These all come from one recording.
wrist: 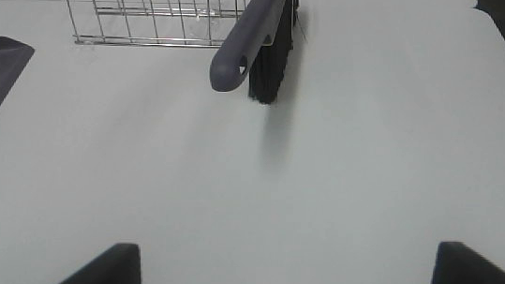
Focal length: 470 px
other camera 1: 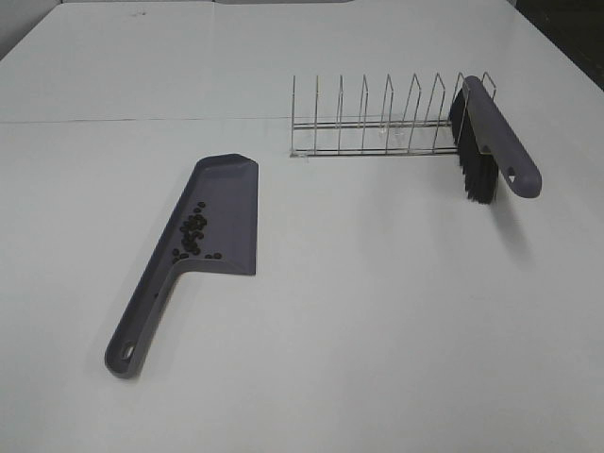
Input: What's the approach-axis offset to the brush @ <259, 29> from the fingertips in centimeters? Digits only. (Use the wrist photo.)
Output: 35.4
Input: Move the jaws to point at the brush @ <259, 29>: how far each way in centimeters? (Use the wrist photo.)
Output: left 1.7, up 2.4
